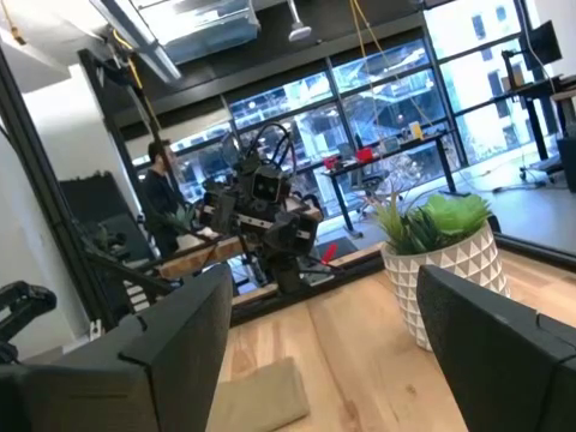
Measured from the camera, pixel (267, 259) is 75.2 cm away.
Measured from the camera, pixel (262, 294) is 81.0 cm away.
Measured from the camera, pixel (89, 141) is 354.2 cm away.
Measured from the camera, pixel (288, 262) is 75.8 cm away.
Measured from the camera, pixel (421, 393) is 41.3 cm away.
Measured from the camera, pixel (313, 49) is 420.6 cm away.
